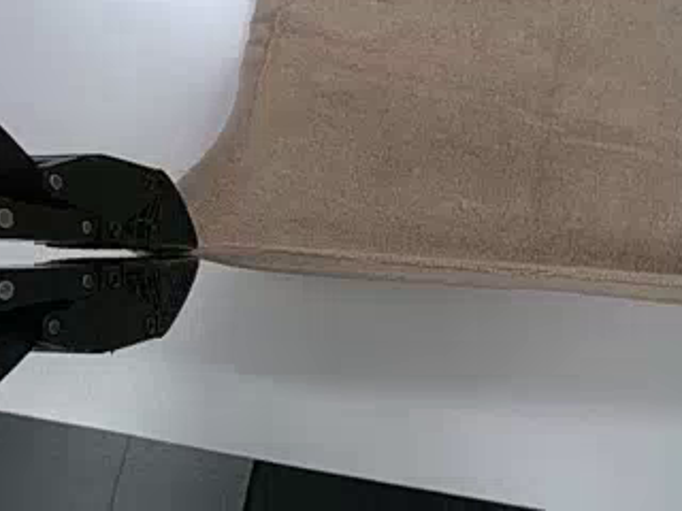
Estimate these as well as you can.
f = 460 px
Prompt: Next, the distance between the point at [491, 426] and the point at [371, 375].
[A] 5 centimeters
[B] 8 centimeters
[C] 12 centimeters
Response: B

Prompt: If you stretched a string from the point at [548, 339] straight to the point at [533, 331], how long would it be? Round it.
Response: 1 centimeter

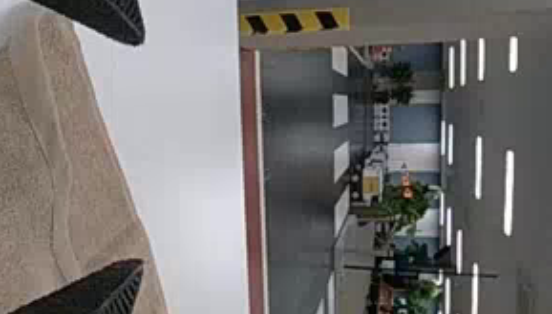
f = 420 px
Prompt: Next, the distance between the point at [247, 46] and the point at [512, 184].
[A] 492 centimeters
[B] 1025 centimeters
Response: A

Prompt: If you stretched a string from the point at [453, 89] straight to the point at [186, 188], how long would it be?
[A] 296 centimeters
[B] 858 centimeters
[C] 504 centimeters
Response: B

